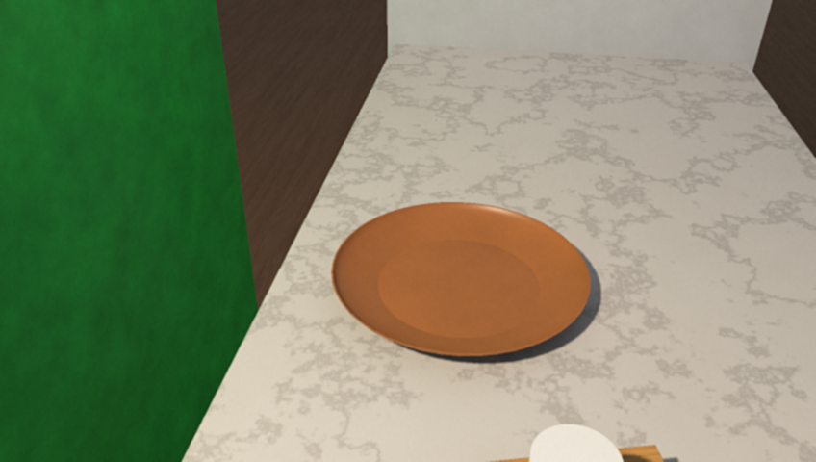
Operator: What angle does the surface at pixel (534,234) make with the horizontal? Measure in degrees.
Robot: ~27 degrees
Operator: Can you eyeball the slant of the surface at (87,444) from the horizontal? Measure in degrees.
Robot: ~90 degrees
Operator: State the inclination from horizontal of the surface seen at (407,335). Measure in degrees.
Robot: ~21 degrees
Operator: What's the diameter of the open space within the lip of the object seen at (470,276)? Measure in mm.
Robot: ~204 mm
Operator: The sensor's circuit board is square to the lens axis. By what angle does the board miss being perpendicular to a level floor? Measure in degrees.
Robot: ~33 degrees
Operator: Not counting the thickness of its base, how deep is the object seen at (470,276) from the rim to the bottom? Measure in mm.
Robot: ~17 mm
